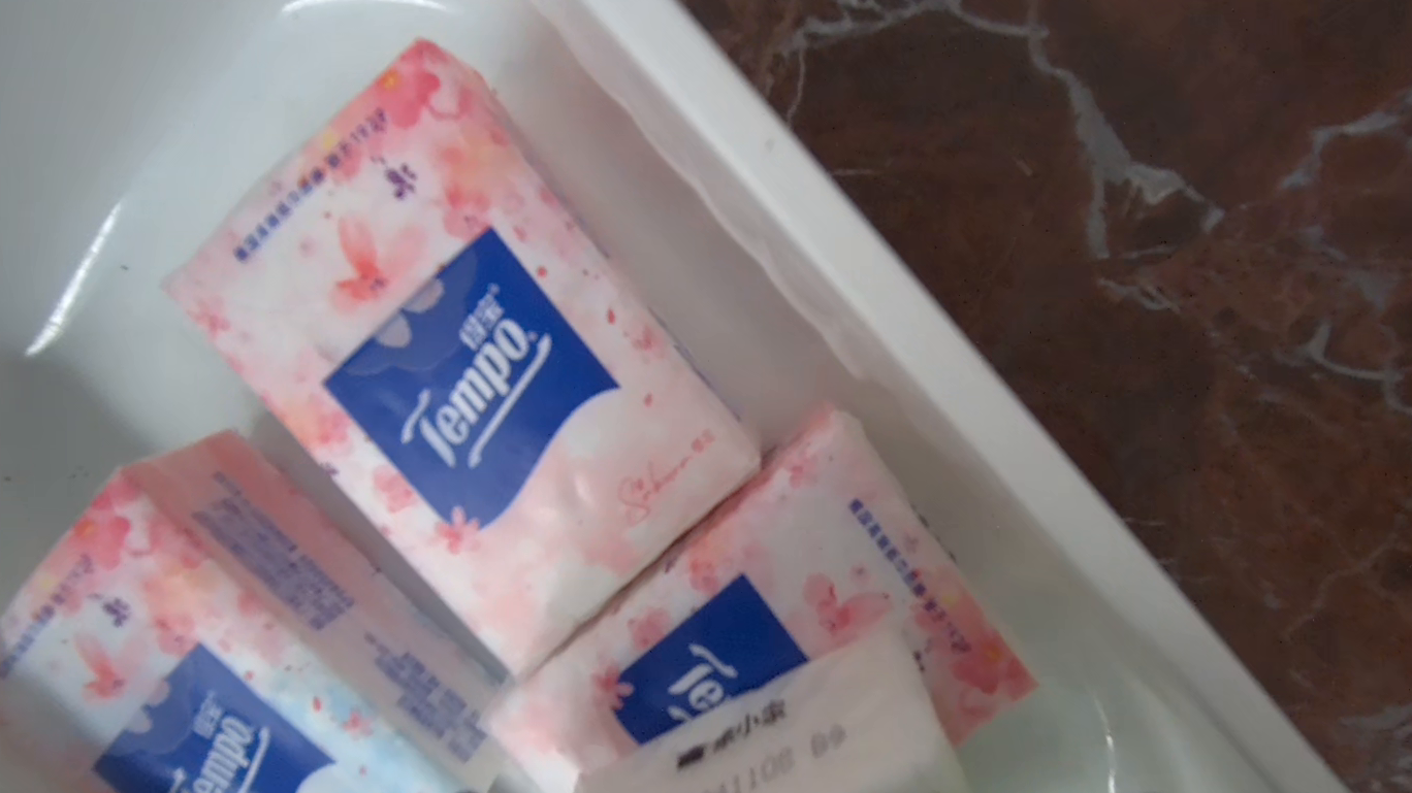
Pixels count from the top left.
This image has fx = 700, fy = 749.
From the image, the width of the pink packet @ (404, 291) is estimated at 5.0 cm.
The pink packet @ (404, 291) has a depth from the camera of 9.7 cm.
